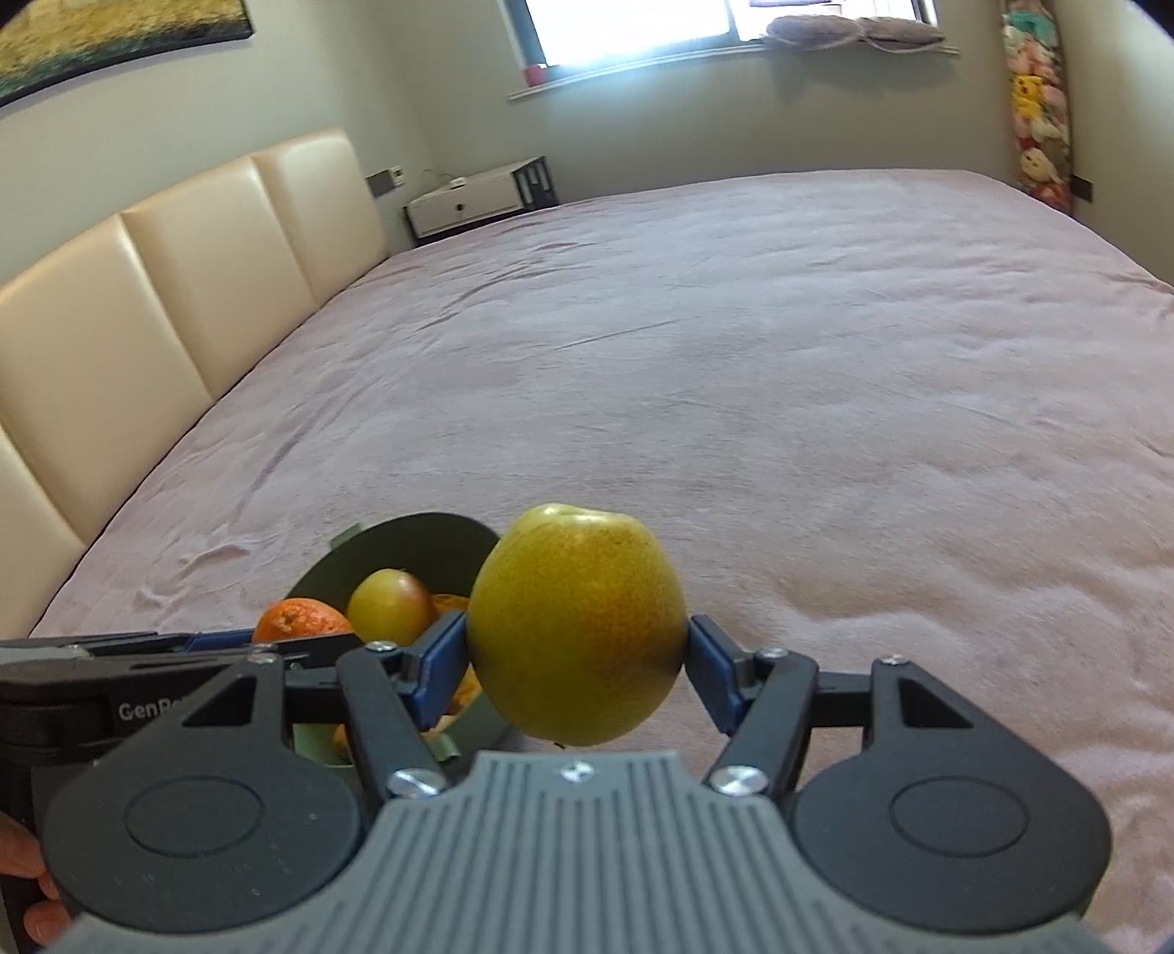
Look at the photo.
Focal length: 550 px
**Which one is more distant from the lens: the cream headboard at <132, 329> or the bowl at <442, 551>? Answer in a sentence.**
Out of the cream headboard at <132, 329> and the bowl at <442, 551>, the one further from the camera is the cream headboard.

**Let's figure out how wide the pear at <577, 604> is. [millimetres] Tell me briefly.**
The pear at <577, 604> measures 52 millimetres across.

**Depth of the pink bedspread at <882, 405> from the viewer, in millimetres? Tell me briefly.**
The pink bedspread at <882, 405> sits 444 millimetres from the camera.

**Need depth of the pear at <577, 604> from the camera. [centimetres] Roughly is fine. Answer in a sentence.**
Seen from the camera, the pear at <577, 604> lies at a depth of 12 centimetres.

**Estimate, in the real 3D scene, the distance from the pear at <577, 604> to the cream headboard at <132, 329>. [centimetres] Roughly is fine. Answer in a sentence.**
The actual distance between the pear at <577, 604> and the cream headboard at <132, 329> is close to 122 centimetres.

